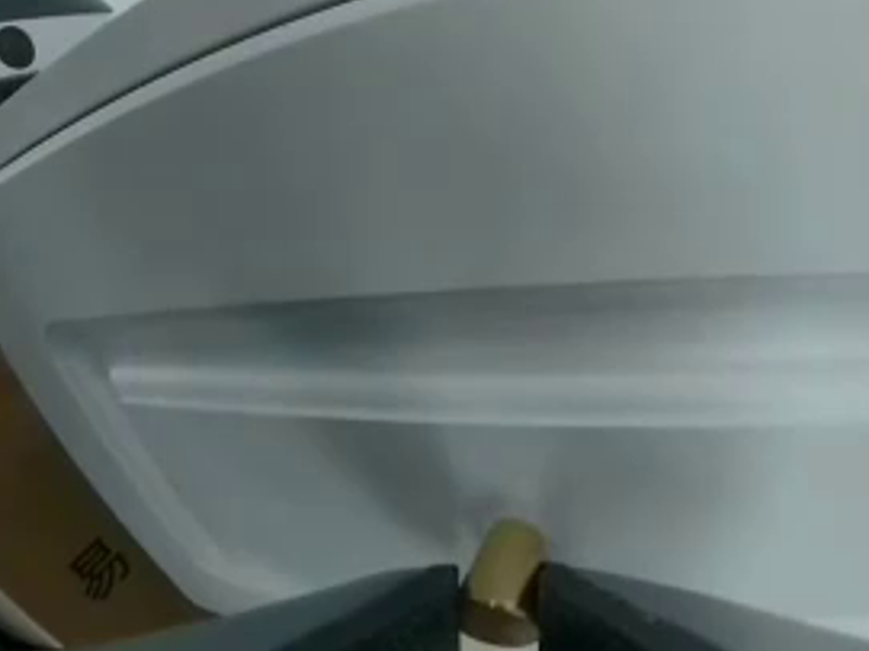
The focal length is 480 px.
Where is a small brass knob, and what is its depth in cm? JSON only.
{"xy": [495, 614], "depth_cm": 8.6}
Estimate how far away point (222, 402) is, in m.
0.11
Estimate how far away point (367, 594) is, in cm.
7.1
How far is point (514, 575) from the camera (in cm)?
9.1
